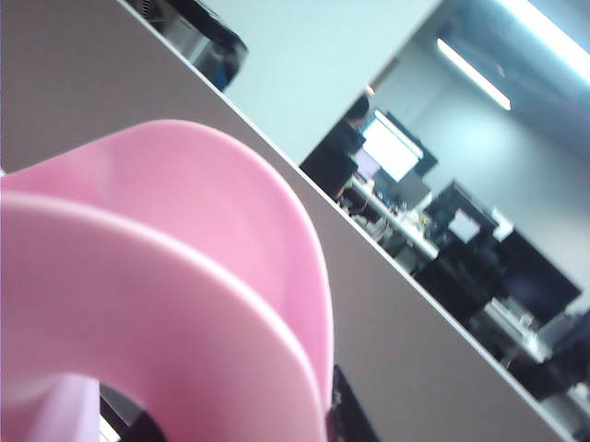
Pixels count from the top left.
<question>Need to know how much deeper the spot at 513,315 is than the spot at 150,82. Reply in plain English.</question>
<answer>Roughly 273.5 cm.</answer>
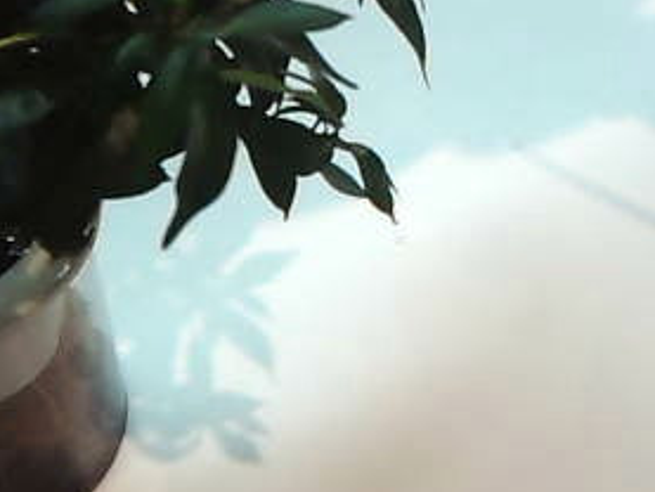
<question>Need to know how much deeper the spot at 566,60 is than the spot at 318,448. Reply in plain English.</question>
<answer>Roughly 13.8 cm.</answer>
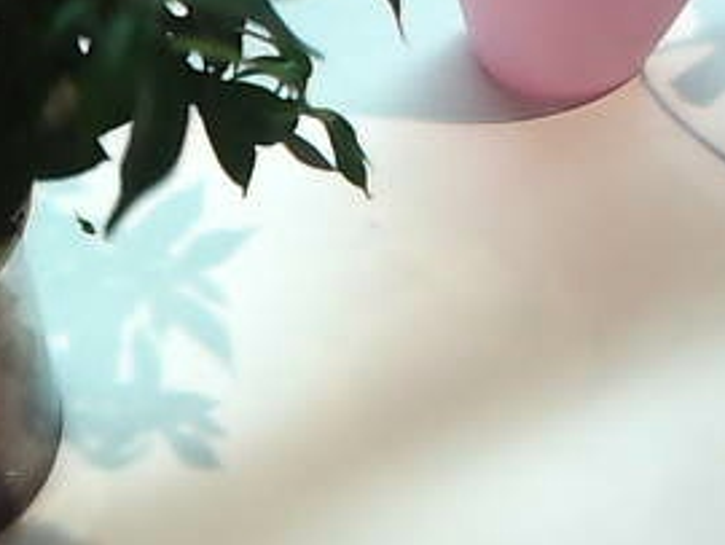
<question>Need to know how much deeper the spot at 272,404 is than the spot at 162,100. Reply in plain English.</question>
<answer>Roughly 27.8 cm.</answer>
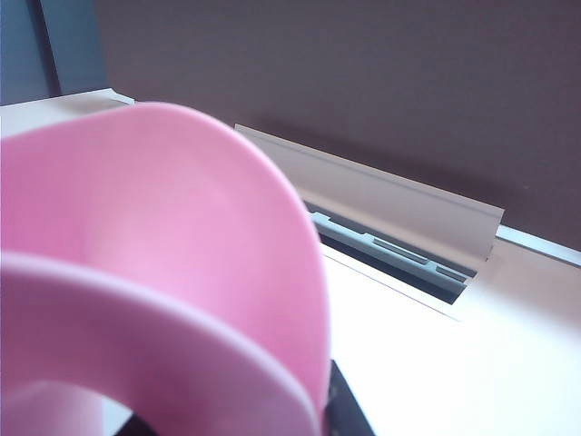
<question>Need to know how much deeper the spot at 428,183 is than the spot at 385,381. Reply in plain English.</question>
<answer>Roughly 19.4 cm.</answer>
